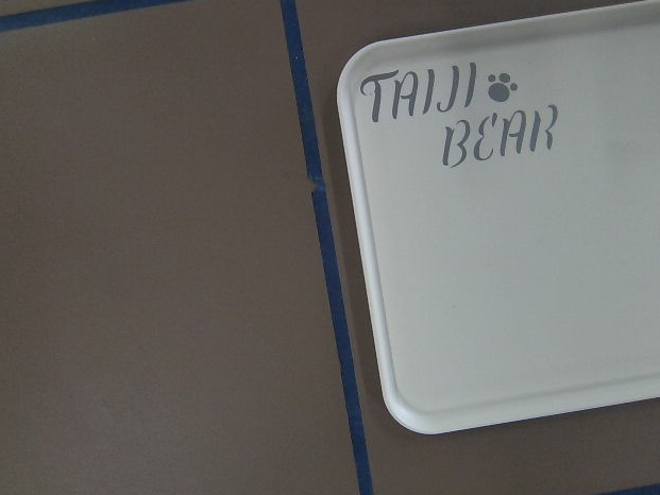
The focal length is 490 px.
Operator: Could you estimate how far the plate at [501, 293] is from the camera?
Robot: About 13.5 in.
Operator: Could you estimate how far the spot at [244, 381] is from the camera?
Robot: About 13.7 in.
Operator: Could you estimate how far the spot at [184, 221] is from the camera?
Robot: About 13.3 in.
